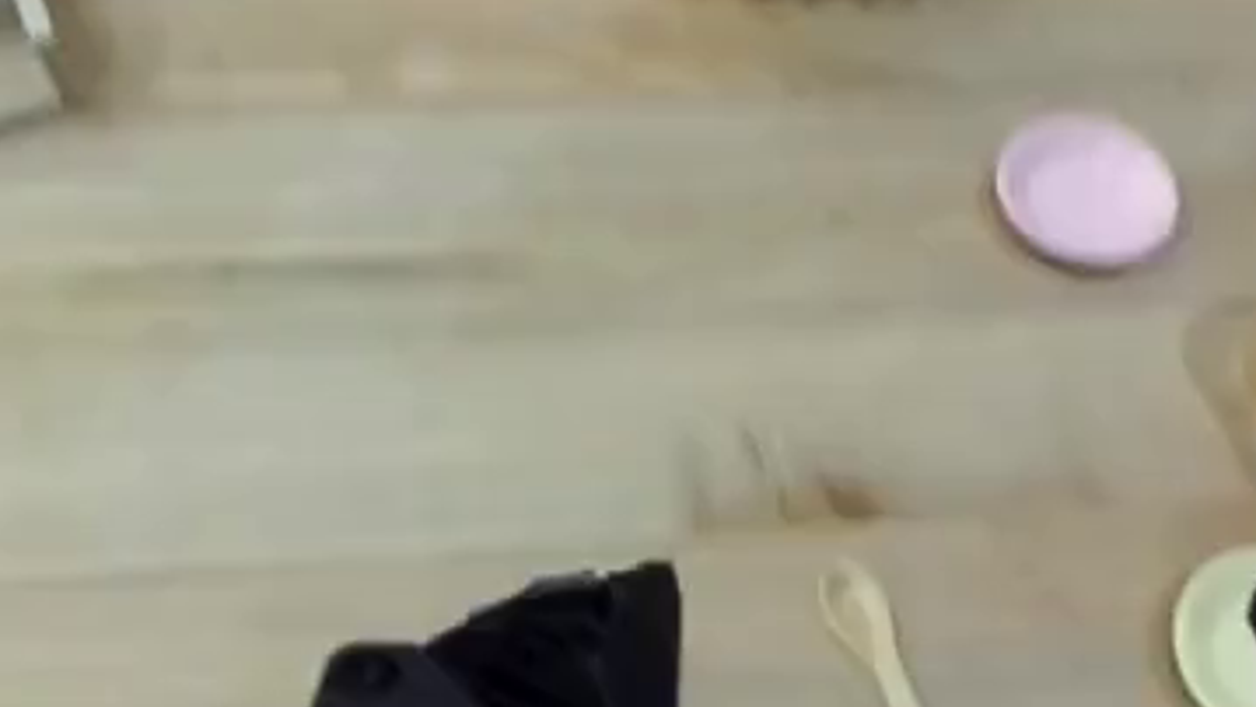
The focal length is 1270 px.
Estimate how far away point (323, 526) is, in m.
0.472
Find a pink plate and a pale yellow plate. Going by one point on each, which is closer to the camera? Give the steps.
Pink plate: at (1086, 180), depth ≈ 56.3 cm
Pale yellow plate: at (1226, 670), depth ≈ 46.5 cm
Compare the depths: 46.5 < 56.3
Closer to the camera: pale yellow plate
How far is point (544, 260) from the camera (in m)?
0.532
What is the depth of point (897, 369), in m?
0.518
